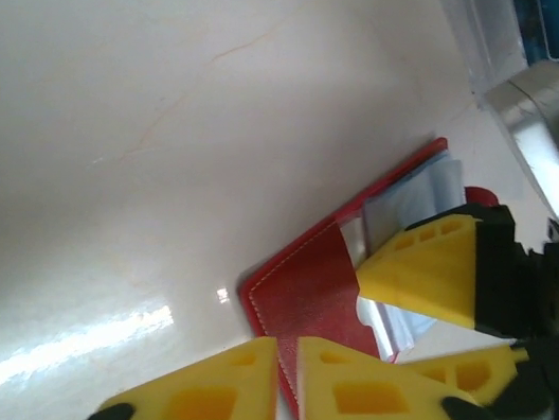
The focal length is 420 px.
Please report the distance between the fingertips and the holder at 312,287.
8.7 centimeters.
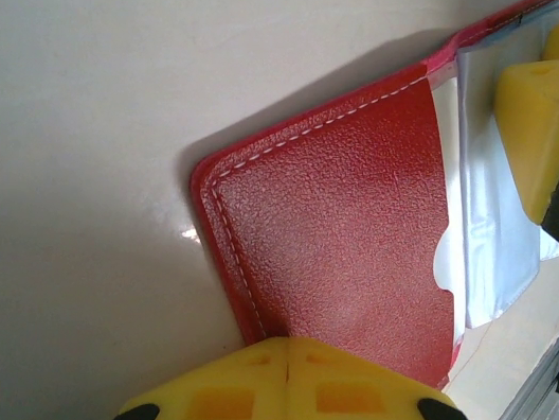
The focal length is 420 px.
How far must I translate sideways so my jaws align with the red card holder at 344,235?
Right 1.3 centimeters.
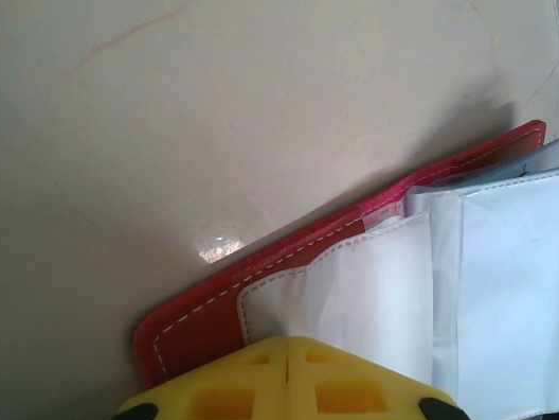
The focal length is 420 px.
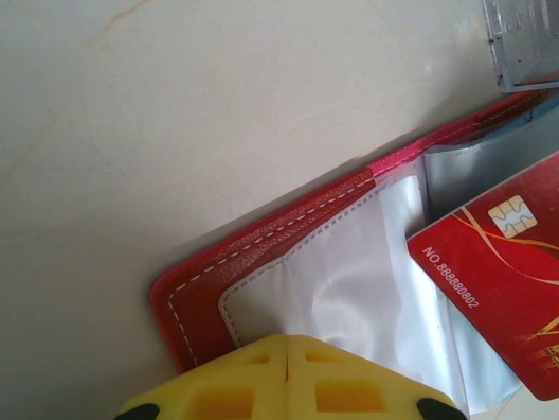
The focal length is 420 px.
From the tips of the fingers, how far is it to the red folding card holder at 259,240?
2.8 centimeters.
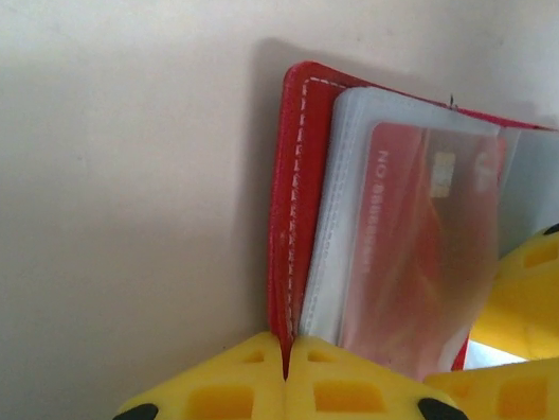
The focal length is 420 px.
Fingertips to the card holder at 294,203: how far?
3.6 centimeters.
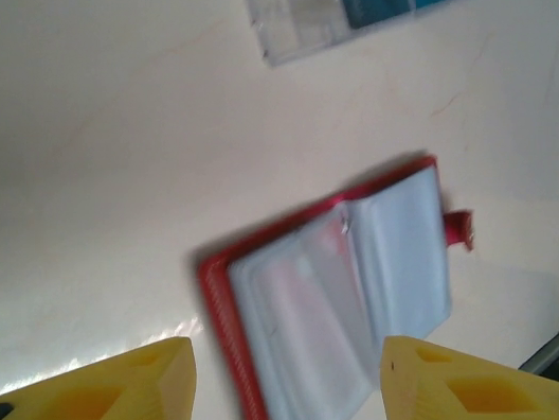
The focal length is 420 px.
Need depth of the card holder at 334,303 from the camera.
20.0 centimeters.
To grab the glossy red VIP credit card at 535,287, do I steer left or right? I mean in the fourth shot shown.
Right.
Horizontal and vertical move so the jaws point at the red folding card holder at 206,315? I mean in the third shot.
Left 1.5 centimeters and up 2.0 centimeters.
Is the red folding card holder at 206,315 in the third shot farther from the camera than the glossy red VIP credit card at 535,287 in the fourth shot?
No.
